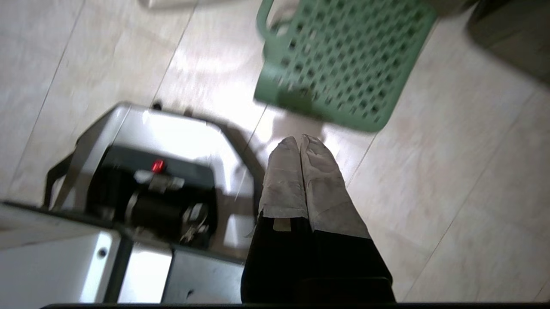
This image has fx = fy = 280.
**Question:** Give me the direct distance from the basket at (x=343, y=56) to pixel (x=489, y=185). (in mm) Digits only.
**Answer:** 645

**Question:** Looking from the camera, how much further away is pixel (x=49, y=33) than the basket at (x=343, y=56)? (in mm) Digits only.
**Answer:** 316

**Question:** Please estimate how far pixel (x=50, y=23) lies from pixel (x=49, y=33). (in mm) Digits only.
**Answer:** 34

